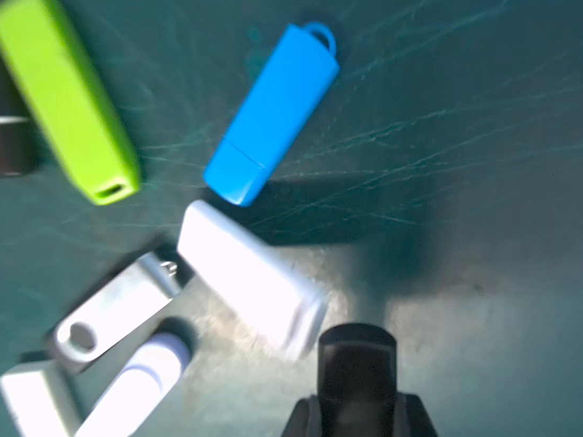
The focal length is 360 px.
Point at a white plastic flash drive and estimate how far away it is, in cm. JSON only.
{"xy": [278, 302], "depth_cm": 11.6}
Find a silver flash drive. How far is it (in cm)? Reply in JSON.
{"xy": [144, 286], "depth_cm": 12.2}
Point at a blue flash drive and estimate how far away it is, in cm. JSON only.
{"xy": [299, 71], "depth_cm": 10.2}
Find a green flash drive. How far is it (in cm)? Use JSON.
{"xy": [28, 22], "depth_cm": 10.3}
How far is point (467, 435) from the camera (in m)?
0.137
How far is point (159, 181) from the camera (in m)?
0.121
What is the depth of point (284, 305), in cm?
11.5
